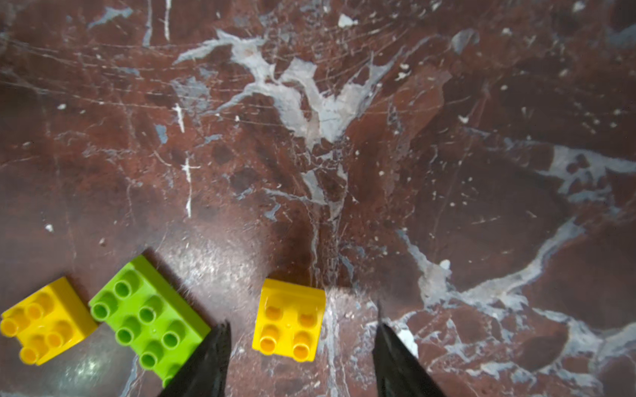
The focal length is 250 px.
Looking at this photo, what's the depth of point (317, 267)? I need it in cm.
13.2
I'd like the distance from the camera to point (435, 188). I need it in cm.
12.7
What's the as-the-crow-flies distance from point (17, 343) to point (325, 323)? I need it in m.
0.174
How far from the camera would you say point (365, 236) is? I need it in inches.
5.1
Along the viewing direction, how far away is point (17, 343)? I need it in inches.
5.3
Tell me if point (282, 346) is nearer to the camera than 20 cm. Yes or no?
yes
